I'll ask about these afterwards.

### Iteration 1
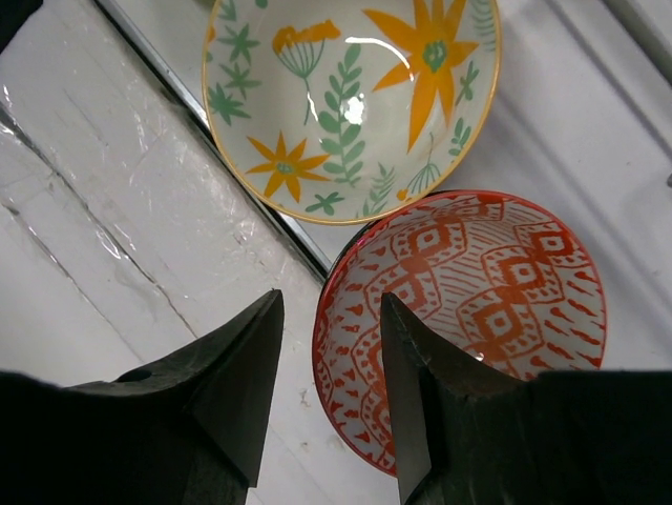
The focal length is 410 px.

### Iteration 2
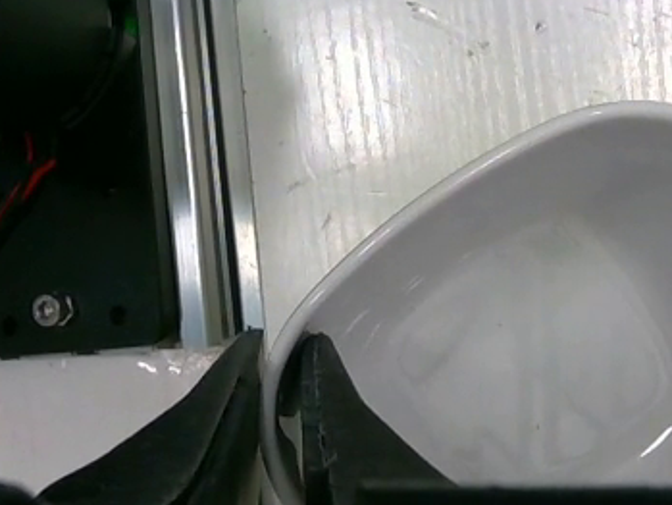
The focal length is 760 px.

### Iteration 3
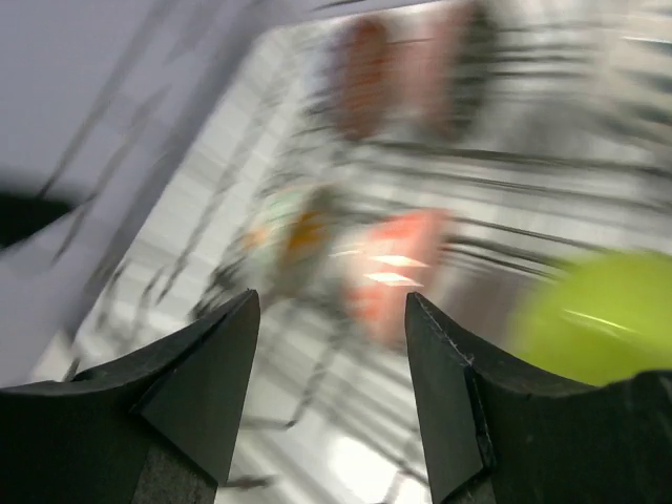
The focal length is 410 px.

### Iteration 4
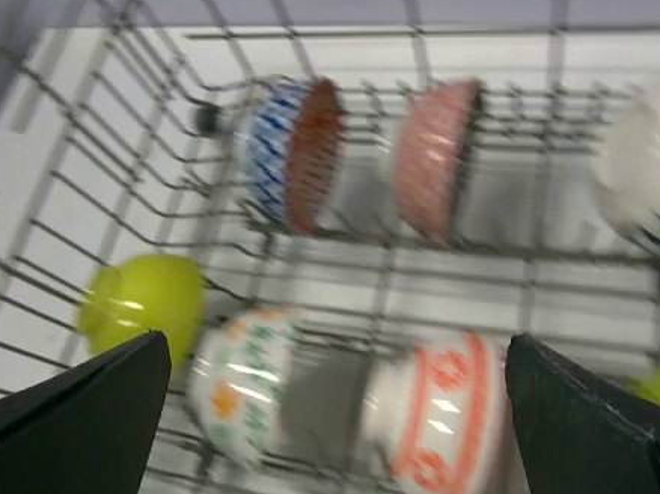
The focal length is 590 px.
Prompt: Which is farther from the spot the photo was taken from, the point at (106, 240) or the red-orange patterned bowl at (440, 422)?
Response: the point at (106, 240)

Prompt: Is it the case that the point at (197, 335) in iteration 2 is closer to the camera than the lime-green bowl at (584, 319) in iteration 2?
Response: no

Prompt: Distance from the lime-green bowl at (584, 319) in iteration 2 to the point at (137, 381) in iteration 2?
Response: 5 inches

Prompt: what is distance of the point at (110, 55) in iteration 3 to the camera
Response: 27 inches

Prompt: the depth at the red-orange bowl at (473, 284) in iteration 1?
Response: 8 inches

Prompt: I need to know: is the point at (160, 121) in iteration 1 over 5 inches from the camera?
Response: yes

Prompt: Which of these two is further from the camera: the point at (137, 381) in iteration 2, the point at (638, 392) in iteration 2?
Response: the point at (137, 381) in iteration 2

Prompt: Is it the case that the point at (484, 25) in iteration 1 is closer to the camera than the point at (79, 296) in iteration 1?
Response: yes

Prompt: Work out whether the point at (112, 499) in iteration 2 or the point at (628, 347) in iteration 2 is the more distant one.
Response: the point at (628, 347) in iteration 2

